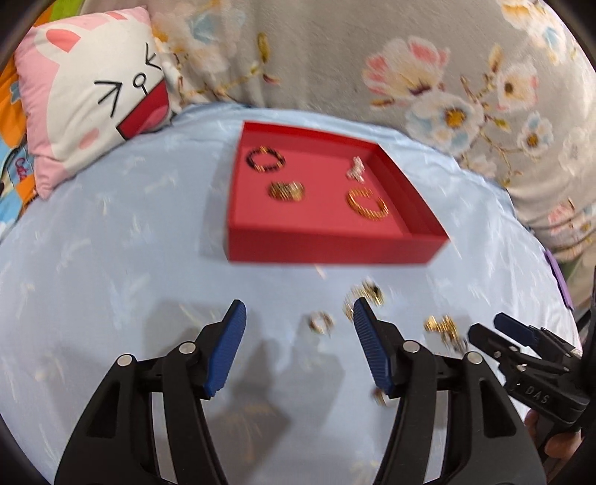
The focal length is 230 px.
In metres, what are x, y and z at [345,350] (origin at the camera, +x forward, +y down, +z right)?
(0.169, 0.089, 0.039)

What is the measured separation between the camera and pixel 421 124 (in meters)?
0.458

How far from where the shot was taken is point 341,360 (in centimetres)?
16.2

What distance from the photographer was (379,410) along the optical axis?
136mm

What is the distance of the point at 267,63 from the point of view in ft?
1.221

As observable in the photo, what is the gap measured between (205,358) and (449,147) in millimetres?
689

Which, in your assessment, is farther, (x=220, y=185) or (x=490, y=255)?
(x=490, y=255)

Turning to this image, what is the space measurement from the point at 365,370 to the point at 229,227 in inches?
6.18

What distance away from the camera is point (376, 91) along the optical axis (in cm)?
41.0

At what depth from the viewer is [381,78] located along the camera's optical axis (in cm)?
38.0

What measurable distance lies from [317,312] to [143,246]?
0.176 m

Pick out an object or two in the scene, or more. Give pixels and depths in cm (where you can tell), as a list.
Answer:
- small ring [321,322]
- blue sheet [112,261]: 16.5 cm

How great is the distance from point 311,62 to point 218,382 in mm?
522

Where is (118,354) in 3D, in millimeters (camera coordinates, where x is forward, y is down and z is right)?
(117, 85, -135)

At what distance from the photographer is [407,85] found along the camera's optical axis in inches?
14.93

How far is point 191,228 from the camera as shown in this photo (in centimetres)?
21.7

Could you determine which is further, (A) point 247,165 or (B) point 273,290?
(A) point 247,165

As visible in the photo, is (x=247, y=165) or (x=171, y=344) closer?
(x=171, y=344)
